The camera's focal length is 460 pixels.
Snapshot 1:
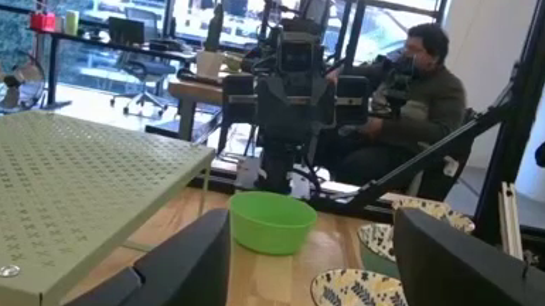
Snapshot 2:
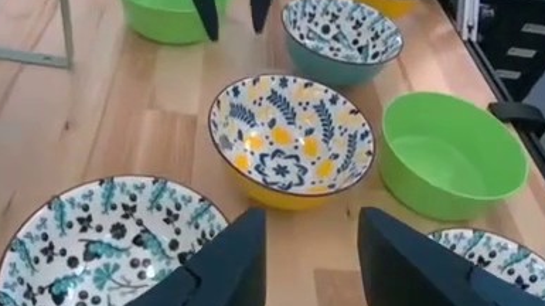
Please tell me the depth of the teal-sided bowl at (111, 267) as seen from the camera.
278 mm
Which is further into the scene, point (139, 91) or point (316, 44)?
point (316, 44)
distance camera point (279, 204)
320 mm
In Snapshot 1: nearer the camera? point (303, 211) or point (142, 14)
point (303, 211)
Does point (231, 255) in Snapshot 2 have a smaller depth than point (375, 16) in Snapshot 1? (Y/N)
Y
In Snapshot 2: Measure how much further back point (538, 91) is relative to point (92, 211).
1904 mm
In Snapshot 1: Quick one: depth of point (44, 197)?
298 mm
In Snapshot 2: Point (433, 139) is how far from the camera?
426 mm
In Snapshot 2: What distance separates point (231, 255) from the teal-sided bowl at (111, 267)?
224 mm
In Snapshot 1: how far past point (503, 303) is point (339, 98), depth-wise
547 mm
